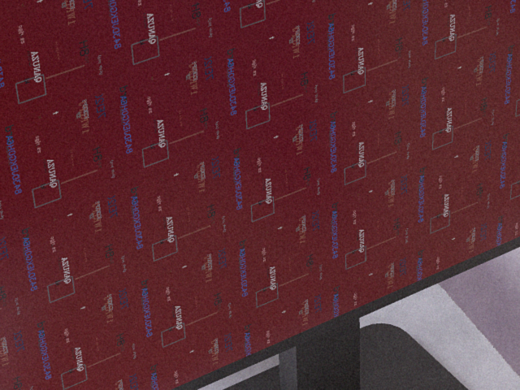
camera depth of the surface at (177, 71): 93.3 centimeters
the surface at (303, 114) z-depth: 100.5 centimeters
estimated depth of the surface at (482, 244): 116.6 centimeters
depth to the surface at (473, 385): 123.3 centimeters
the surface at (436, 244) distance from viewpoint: 113.8 centimeters
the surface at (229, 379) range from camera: 125.0 centimeters
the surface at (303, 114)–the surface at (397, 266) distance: 17.5 centimeters
